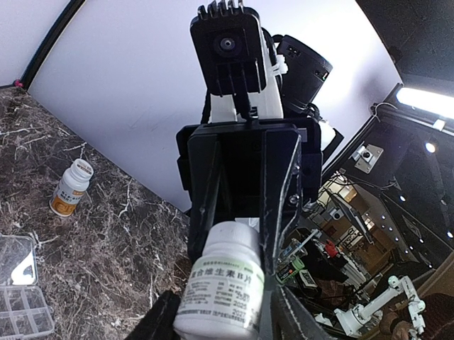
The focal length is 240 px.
What is the distance that the fingertips are from the bottle at pixel (221, 301)? Report lengths in centimetres. Just the number.
Answer: 2
